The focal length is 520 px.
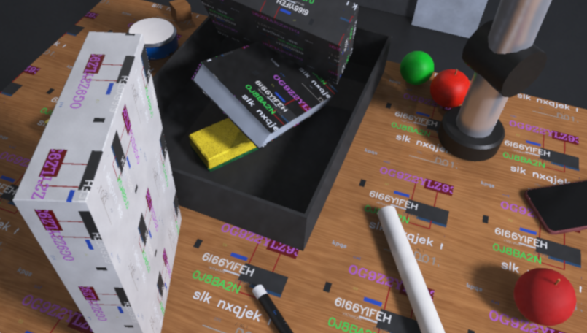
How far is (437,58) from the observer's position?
96.33 inches

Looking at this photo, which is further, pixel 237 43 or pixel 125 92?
pixel 237 43

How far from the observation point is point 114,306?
0.468 m

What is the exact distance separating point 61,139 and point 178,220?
0.304 metres

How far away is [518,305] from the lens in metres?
0.610

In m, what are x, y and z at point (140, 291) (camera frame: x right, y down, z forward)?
(-0.147, 0.120, 0.497)

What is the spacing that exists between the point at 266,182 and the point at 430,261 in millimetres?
248

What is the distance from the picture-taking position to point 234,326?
60.3 cm

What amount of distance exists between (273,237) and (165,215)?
0.495 feet

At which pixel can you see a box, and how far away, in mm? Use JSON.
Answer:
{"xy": [106, 190], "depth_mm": 389}

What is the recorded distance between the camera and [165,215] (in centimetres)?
59.4

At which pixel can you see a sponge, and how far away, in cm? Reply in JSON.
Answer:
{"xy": [220, 144], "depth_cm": 74.4}

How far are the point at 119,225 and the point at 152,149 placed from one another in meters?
0.119

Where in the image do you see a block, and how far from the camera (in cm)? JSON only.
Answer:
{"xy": [180, 10], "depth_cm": 96.8}

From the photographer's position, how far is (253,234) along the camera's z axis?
2.247 feet

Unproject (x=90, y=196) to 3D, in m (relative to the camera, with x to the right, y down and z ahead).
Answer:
(-0.140, 0.020, 0.355)

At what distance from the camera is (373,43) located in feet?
2.886

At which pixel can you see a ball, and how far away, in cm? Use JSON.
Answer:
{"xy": [416, 67], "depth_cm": 85.5}

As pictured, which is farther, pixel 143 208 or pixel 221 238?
pixel 221 238

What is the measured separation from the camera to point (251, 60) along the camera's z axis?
0.750m

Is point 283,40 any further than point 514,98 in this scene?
No
